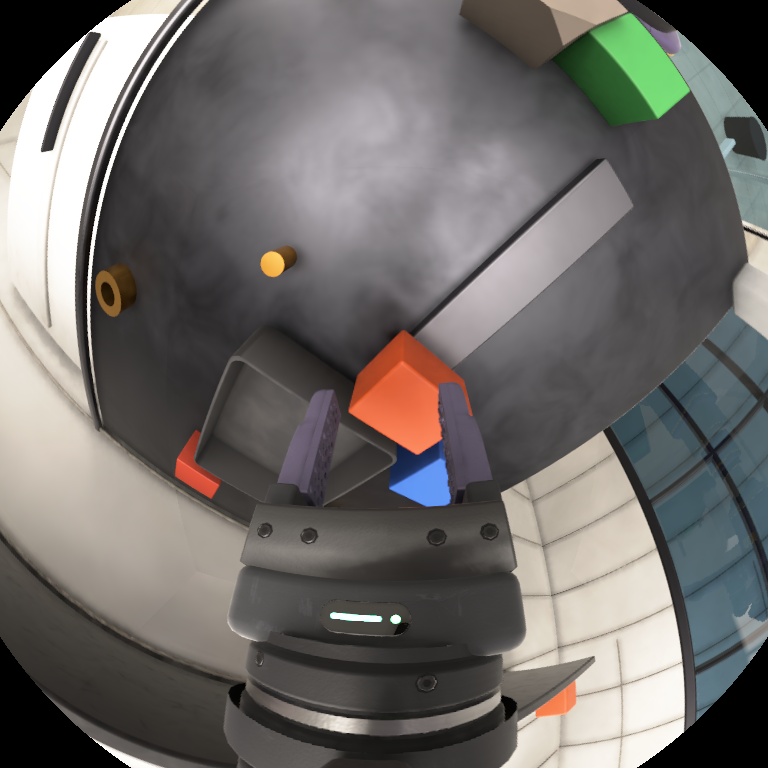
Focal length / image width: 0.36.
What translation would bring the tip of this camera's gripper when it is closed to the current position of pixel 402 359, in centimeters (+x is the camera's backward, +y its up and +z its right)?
(-1.5, 2.0, 0.8)

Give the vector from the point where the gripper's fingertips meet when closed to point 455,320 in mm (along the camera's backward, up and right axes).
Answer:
(-42, 48, 45)

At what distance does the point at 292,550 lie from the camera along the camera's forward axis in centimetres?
5.8

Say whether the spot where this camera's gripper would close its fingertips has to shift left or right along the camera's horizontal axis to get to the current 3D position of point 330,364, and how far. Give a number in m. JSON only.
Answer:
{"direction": "left", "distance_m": 0.044}

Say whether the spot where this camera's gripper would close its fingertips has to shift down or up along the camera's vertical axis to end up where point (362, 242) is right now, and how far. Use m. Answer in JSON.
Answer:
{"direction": "up", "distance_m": 0.096}

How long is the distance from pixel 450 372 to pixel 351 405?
69mm

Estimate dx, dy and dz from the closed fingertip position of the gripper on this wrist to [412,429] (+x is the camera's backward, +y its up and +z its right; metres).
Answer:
(-0.041, -0.021, 0.016)

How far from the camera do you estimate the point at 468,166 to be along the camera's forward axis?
12.2cm

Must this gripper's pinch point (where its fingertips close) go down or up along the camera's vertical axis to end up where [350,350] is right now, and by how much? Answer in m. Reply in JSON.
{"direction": "up", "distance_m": 0.033}

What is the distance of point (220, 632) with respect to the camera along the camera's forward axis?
0.271m

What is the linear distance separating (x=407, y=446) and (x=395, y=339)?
71 millimetres

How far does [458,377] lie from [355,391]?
2.81 inches

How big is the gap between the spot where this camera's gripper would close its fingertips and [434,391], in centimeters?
3.5

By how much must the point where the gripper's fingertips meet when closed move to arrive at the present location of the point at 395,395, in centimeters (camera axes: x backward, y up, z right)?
(-2.6, 0.1, 0.5)

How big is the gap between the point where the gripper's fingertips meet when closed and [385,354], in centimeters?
4.9

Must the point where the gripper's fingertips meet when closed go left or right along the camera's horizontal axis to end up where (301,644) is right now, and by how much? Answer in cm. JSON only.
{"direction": "left", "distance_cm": 1.7}

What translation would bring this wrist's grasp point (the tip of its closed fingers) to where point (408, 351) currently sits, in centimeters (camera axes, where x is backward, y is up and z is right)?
(-2.6, 2.6, 1.2)

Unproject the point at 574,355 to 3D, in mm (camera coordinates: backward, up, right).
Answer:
(-190, 23, 156)

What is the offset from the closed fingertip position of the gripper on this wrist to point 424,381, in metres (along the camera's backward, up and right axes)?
(-0.019, 0.009, 0.020)

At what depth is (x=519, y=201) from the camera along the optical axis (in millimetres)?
130
